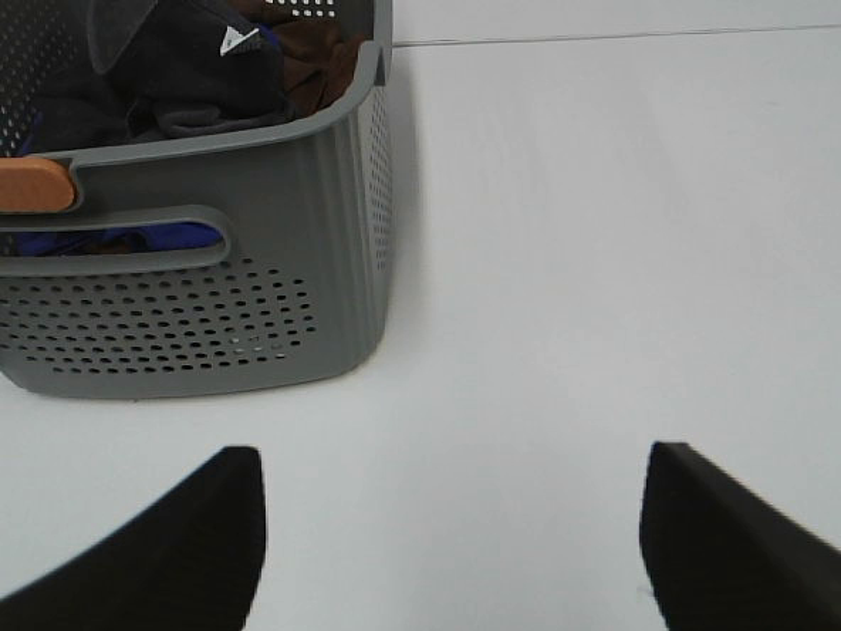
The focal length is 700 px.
Operator: Facing the lens head-on, would the towel at pixel (x=149, y=78) be off to your left or right?
Robot: right
Operator: To lose sight of the towel at pixel (x=149, y=78) as quickly as possible by panning, which way should the camera go, left or right?
Robot: right
